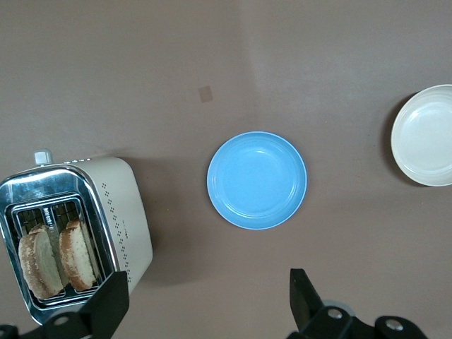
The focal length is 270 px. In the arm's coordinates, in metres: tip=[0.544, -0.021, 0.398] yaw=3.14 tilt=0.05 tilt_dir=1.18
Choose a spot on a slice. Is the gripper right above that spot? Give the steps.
Slice: at (38, 264)
Going straight down, the gripper lands at: (227, 176)
Error right in the image: about -0.251 m
Error up in the image: about -0.082 m
Image right, in the arm's axes = (cos(yaw), sin(yaw)) = (cos(3.14), sin(3.14)) = (-1.000, 0.002)
Image up, in the arm's axes = (-sin(yaw), cos(yaw)) = (-0.002, -1.000)
Move = error right * image right + error up * image up = -0.251 * (-1.000, 0.002) + (-0.082) * (-0.002, -1.000) = (0.251, 0.081) m
New position = tip + move = (0.544, -0.021) + (0.251, 0.081) = (0.795, 0.060) m
Length of the move = sqrt(0.251^2 + 0.081^2) = 0.264 m
Lined up (within 0.02 m)? 0.264 >= 0.02, so no
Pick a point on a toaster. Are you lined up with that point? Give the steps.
Toaster: at (94, 191)
Going straight down, the gripper lands at: (227, 176)
Error right in the image: about -0.189 m
Error up in the image: about 0.007 m (measured in the arm's xy plane; from this camera angle, the point appears below the landing spot)
Image right, in the arm's axes = (cos(yaw), sin(yaw)) = (cos(3.14), sin(3.14)) = (-1.000, 0.002)
Image up, in the arm's axes = (-sin(yaw), cos(yaw)) = (-0.002, -1.000)
Move = error right * image right + error up * image up = -0.189 * (-1.000, 0.002) + 0.007 * (-0.002, -1.000) = (0.189, -0.007) m
New position = tip + move = (0.544, -0.021) + (0.189, -0.007) = (0.733, -0.028) m
Length of the move = sqrt(0.189^2 + (-0.007)^2) = 0.189 m
Lined up (within 0.02 m)? 0.189 >= 0.02, so no
